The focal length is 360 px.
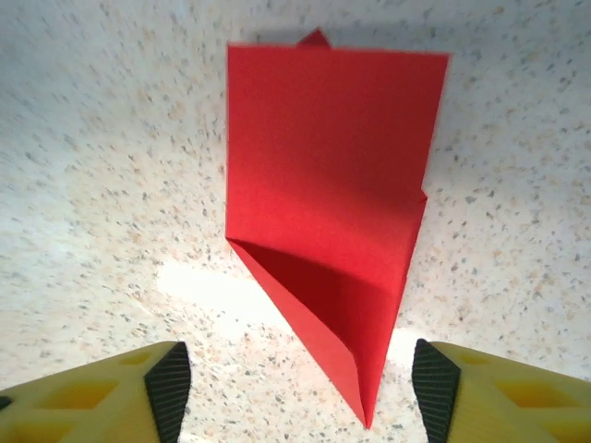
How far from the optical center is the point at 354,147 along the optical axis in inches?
6.93

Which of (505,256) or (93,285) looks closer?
(505,256)

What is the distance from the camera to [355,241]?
184 millimetres

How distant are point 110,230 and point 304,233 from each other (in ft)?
0.367

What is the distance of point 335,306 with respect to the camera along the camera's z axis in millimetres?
191

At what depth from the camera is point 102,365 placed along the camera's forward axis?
0.075m

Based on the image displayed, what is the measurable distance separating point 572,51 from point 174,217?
204 millimetres

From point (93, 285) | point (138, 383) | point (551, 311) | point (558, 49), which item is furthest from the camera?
point (93, 285)

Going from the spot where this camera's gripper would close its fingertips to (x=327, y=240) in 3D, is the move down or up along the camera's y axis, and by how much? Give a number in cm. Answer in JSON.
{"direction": "up", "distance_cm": 2.7}

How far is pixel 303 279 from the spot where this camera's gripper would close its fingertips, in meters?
0.100

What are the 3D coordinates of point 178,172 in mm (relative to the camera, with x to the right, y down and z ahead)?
(-63, -28, 193)

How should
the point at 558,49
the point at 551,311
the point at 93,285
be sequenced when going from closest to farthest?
the point at 558,49, the point at 551,311, the point at 93,285

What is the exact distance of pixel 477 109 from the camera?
0.541 ft

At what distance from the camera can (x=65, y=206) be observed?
0.680 feet

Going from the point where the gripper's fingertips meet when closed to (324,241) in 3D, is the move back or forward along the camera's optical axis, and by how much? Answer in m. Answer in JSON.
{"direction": "forward", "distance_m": 0.094}

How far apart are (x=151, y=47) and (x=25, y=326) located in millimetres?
189

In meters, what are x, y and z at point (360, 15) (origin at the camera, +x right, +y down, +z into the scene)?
(0.029, -0.097, 0.165)

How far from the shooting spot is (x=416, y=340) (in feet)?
0.623

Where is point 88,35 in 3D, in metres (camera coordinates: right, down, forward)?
(-0.109, -0.099, 0.186)

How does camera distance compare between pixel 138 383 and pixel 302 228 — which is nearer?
pixel 138 383

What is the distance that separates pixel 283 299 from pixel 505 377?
5.37 inches

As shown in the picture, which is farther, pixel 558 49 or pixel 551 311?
pixel 551 311

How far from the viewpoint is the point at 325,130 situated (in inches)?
6.95

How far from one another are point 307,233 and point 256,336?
0.067m

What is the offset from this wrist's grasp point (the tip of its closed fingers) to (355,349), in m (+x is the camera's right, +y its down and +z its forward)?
(0.030, 0.031, 0.099)

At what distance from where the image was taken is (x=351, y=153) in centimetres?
17.7

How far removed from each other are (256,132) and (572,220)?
157 millimetres
